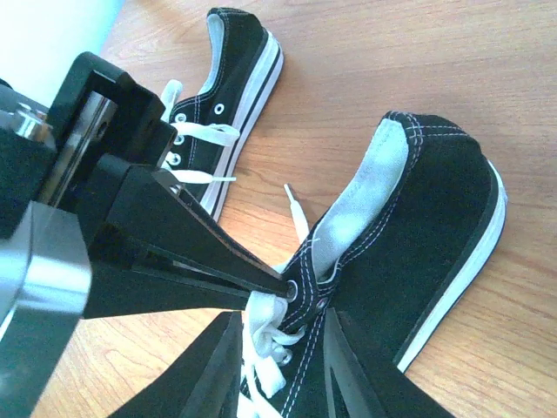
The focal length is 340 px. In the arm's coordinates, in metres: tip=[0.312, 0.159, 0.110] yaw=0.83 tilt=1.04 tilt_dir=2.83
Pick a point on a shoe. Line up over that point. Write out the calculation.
Shoe: pixel (213, 121)
Where the gripper would land: (282, 329)
Gap right in the picture ~ -0.115 m
Gap up in the picture ~ 0.171 m
Picture right, in the arm's axes = (cos(yaw), sin(yaw)) = (cos(0.83), sin(0.83)) = (0.675, 0.738)
Picture up, in the arm's axes = (-sin(yaw), cos(yaw)) = (-0.738, 0.675)
Move = gap right * picture right + gap up * picture up = -0.115 * (0.675, 0.738) + 0.171 * (-0.738, 0.675) = (-0.204, 0.031) m
New position = tip + move = (0.312, 0.159) + (-0.204, 0.031) = (0.108, 0.190) m
Length of the move = sqrt((-0.204)**2 + 0.031**2) = 0.206 m
Lined up already (within 0.02 m)? 0.206 >= 0.02, so no
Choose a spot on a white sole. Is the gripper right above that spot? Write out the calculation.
White sole: pixel (488, 241)
Where the gripper would land: (282, 329)
Gap right in the picture ~ 0.050 m
Gap up in the picture ~ 0.040 m
Picture right, in the arm's axes = (cos(yaw), sin(yaw)) = (cos(0.83), sin(0.83)) = (0.675, 0.738)
Picture up, in the arm's axes = (-sin(yaw), cos(yaw)) = (-0.738, 0.675)
Move = gap right * picture right + gap up * picture up = 0.050 * (0.675, 0.738) + 0.040 * (-0.738, 0.675) = (0.004, 0.064) m
New position = tip + move = (0.312, 0.159) + (0.004, 0.064) = (0.316, 0.223) m
Length of the move = sqrt(0.004**2 + 0.064**2) = 0.064 m
Lined up (within 0.02 m)? 0.064 >= 0.02, so no
